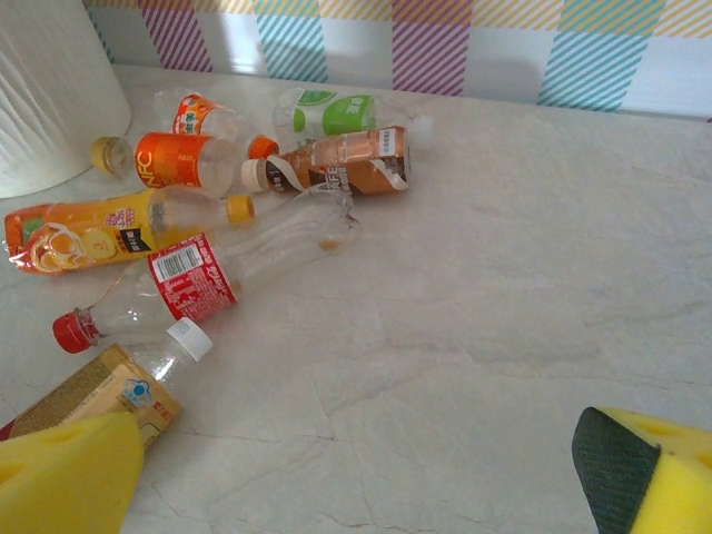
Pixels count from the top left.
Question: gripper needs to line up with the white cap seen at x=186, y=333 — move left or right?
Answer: left

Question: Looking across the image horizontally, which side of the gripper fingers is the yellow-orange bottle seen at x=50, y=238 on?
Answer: left

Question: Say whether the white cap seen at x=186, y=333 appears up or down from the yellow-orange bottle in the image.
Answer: down

